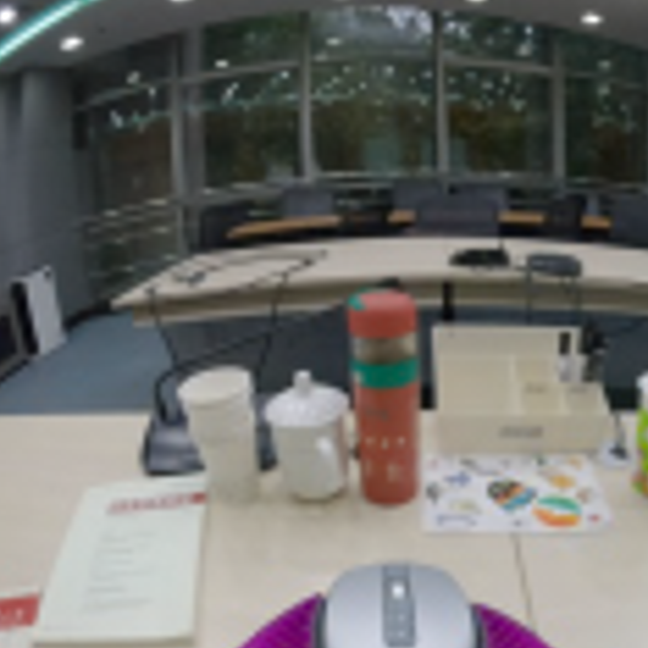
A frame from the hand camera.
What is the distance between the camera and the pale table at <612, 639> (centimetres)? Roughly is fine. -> 28 centimetres.
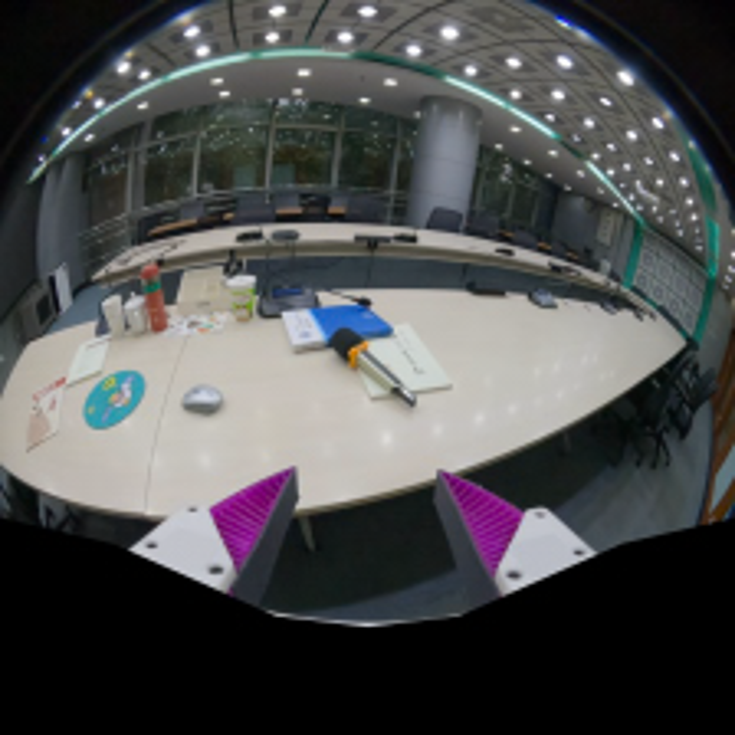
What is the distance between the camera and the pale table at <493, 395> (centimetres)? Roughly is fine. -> 69 centimetres.
